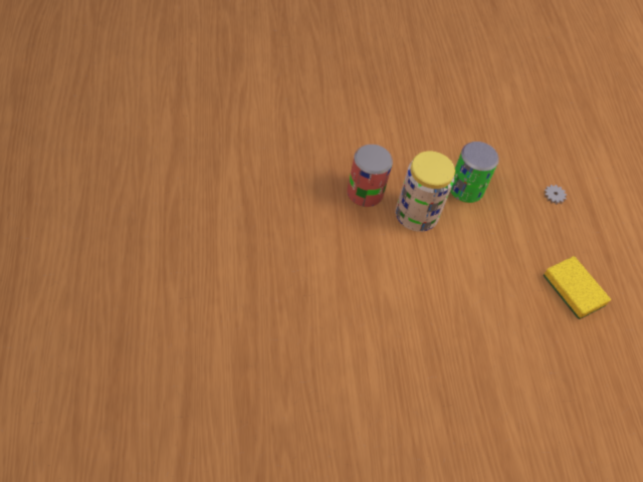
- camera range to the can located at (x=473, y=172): 1.46 meters
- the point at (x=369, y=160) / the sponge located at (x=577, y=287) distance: 0.45 meters
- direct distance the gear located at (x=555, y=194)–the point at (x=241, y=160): 0.65 meters
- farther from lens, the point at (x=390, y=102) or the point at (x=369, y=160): the point at (x=390, y=102)
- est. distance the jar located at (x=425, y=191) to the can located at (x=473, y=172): 0.14 meters
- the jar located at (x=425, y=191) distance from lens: 1.37 meters
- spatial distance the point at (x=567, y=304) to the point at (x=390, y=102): 0.58 meters
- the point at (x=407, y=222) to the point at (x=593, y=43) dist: 0.78 meters
